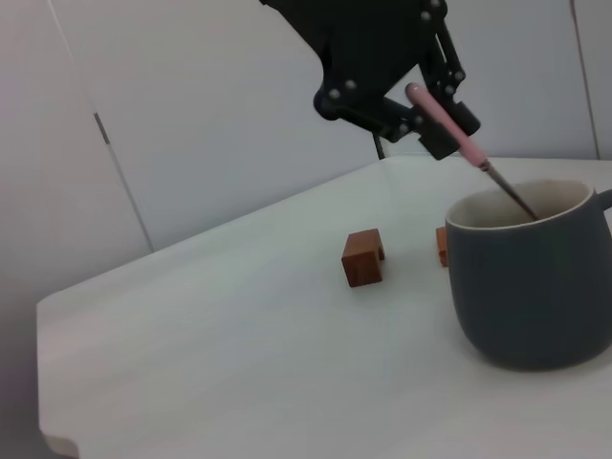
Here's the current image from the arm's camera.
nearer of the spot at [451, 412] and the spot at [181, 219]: the spot at [451, 412]
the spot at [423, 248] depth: 54.6 cm
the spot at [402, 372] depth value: 35.9 cm
